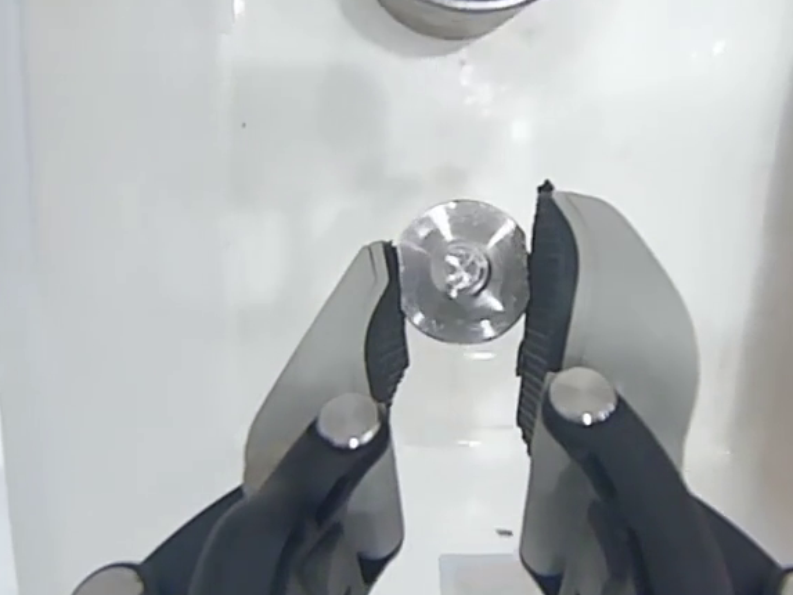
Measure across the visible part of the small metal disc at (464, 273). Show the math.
Real span ≈ 2.8 cm
Opposite edges: (464, 199), (464, 345)
Span in pixels = 345 - 199 = 146 px
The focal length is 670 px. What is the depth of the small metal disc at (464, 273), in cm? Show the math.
Distance from the camera = focal length * real span / span in pixels = 670 * 2.8 / 146 = 12.8 cm
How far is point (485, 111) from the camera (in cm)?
19.3
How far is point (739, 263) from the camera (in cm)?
21.3
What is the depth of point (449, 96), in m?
0.19
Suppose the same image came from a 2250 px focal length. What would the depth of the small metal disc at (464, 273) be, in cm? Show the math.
Distance from the camera = focal length * real span / span in pixels = 2250 * 2.8 / 146 = 43.2 cm
